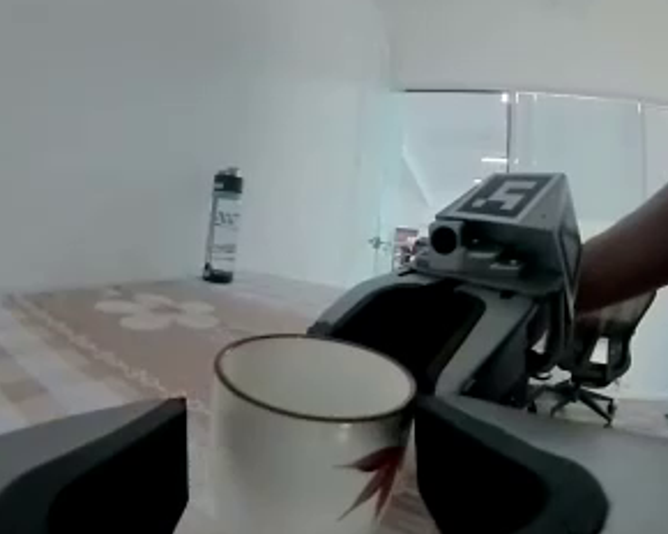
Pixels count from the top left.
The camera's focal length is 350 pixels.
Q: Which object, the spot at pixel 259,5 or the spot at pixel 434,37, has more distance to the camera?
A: The spot at pixel 434,37
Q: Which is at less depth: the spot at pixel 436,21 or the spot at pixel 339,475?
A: The spot at pixel 339,475
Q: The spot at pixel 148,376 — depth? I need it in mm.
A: Approx. 280 millimetres
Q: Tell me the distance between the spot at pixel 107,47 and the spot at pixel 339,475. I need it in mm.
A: Approx. 681 millimetres
